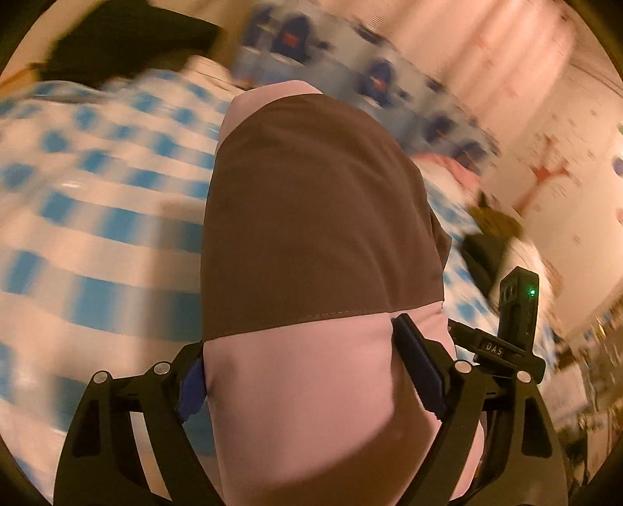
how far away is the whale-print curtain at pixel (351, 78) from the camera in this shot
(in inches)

around 31.2 inches

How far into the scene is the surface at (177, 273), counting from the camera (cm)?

around 23.4 centimeters

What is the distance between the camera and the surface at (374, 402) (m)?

around 0.075 meters

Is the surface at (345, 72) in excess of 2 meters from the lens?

no

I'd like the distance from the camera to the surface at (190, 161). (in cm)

around 38.4 centimeters

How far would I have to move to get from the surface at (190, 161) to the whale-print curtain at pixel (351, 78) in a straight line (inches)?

around 31.3 inches

